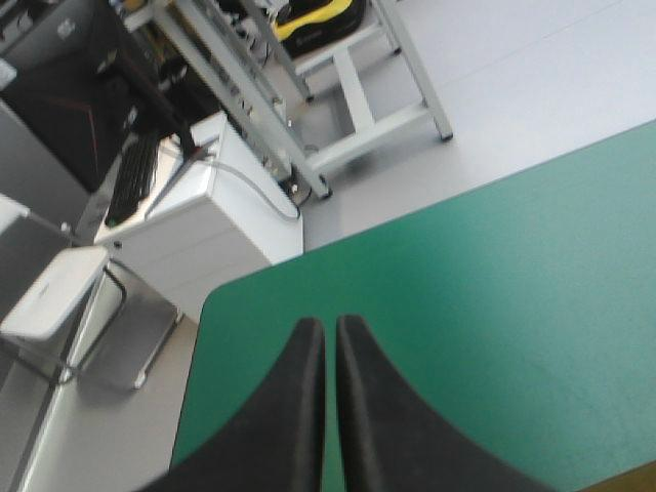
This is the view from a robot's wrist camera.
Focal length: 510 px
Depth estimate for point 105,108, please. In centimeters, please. 118.4
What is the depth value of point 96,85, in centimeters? 116.4
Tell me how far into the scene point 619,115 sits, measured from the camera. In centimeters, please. 139.0
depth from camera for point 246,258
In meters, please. 1.323
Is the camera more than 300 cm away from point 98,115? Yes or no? No
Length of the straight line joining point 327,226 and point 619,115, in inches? 34.2
